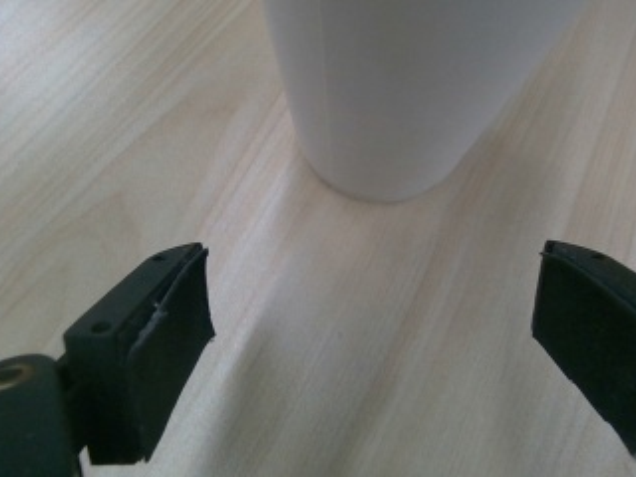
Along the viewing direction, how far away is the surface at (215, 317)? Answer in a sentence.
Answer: Measured from the camera, the surface at (215, 317) is 14.4 cm away.
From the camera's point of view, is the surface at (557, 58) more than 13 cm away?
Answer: yes
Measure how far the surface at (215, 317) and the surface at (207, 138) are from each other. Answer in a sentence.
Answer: Measured in 3D, the distance from the surface at (215, 317) to the surface at (207, 138) is 7.0 cm.
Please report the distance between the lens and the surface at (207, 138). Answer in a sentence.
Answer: Along the camera's viewing axis, the surface at (207, 138) is 16.8 cm out.
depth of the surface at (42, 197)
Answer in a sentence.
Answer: The surface at (42, 197) is at a depth of 15.8 cm.
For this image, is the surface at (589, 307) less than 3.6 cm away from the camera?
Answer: no
